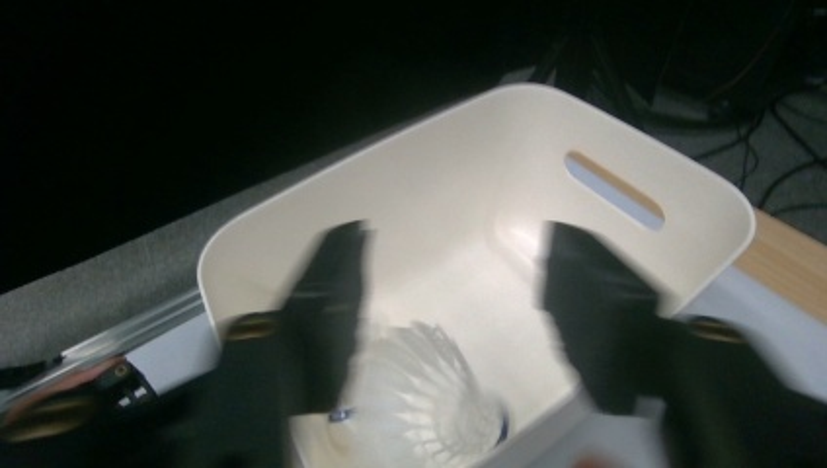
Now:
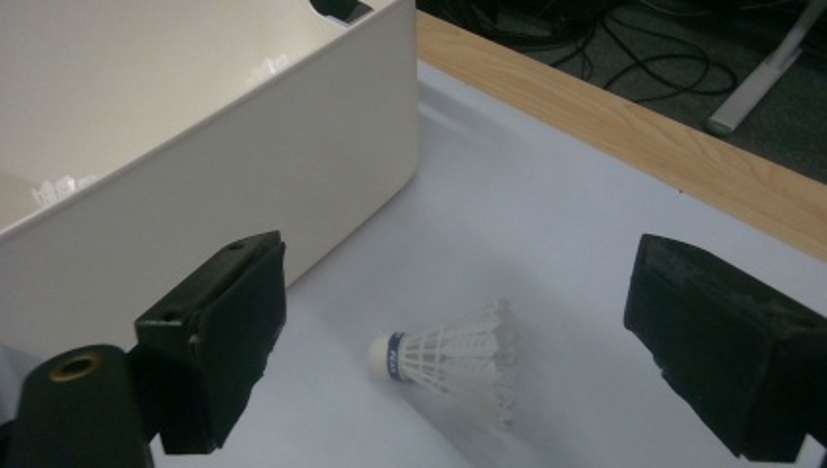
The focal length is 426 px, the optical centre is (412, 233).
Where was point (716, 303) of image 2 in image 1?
on the gripper
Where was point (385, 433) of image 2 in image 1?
out of view
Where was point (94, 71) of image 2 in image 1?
[373, 218]
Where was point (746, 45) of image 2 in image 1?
out of view
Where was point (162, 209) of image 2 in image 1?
[511, 451]
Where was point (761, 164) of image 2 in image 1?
out of view
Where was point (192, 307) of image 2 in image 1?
on the gripper
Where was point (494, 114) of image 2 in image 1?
[731, 285]
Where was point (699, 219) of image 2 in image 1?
out of view
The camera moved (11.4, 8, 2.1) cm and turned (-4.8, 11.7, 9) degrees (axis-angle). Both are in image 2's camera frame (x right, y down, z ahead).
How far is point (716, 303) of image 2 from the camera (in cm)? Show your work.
Same point in image 1: it moves with the camera, so can't triangulate
Estimated depth ≈ 6.8 cm
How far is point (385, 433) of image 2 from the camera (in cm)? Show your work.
Same point in image 1: out of view, so can't triangulate
Estimated depth ≈ 23.0 cm
